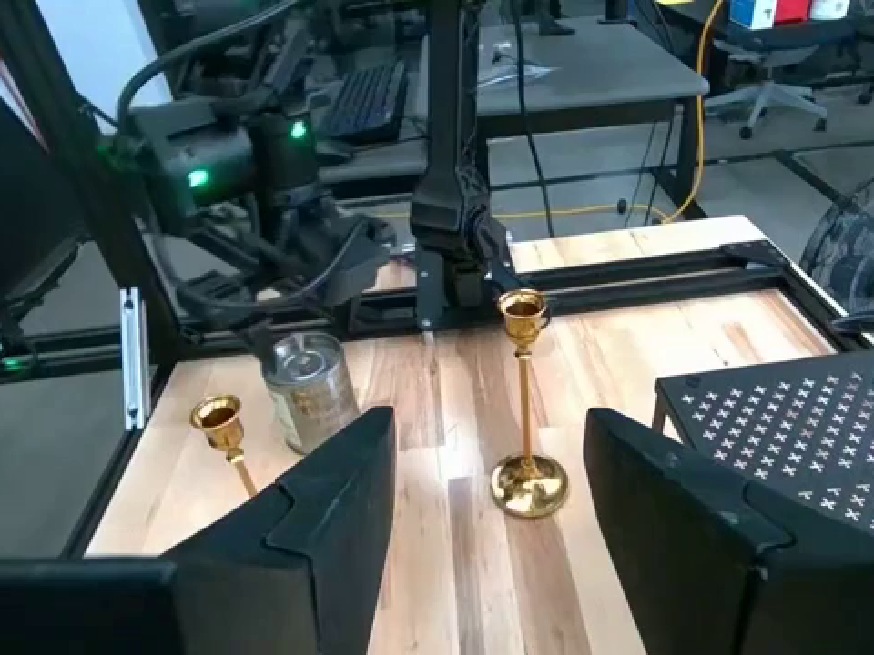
L/R offset to the brass candlestick @ column 528, row 479 from the tips? Report lengths in m. Tell me briefly.
=> About 0.060m to the right, I think.
The brass holder @ column 217, row 412 is to the right of the end effector, true? Write 1 for yes and 0 for no.
=> 0
what's the forward distance to the brass candlestick @ column 528, row 479 from the fingertips along the gripper's axis
Report lengths in m. Answer in a sentence.
=> It's 0.329m.
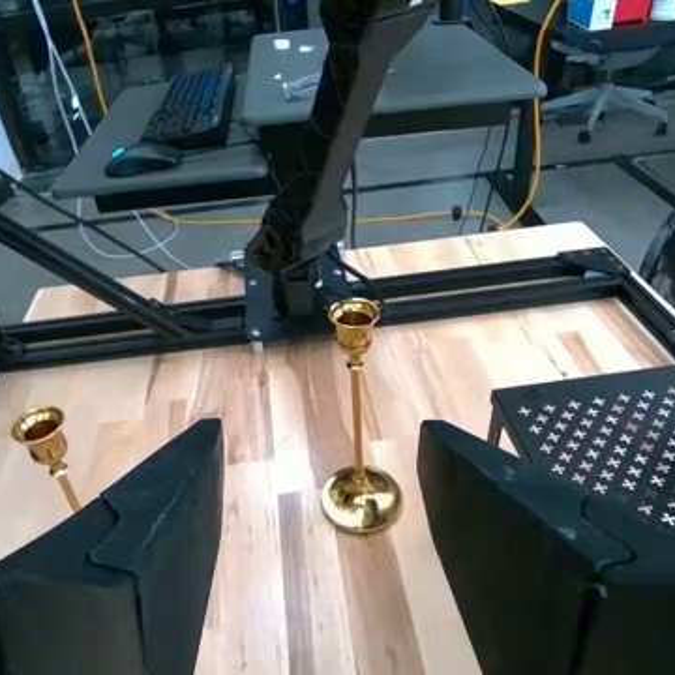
L/R offset to the brass candlestick @ column 360, row 494 from the tips? Report lengths in m. Tell me briefly.
=> About 0.060m to the right, I think.
what's the forward distance to the brass candlestick @ column 360, row 494 from the fingertips along the gripper's axis
Report lengths in m. Answer in a sentence.
=> It's 0.329m.
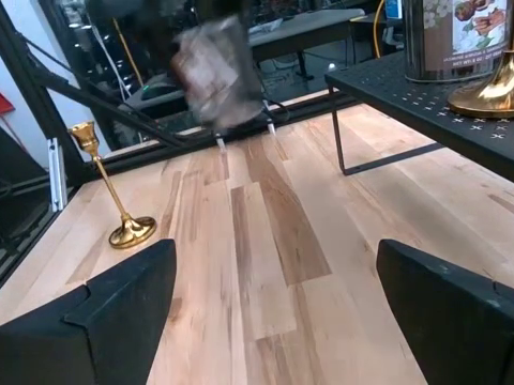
L/R offset to the brass candlestick @ column 135, row 230 from the tips? Report lengths in m. Tell me briefly.
=> About 0.170m to the left, I think.
what's the forward distance to the brass candlestick @ column 135, row 230 from the fingertips along the gripper's axis
Report lengths in m. Answer in a sentence.
=> It's 0.324m.
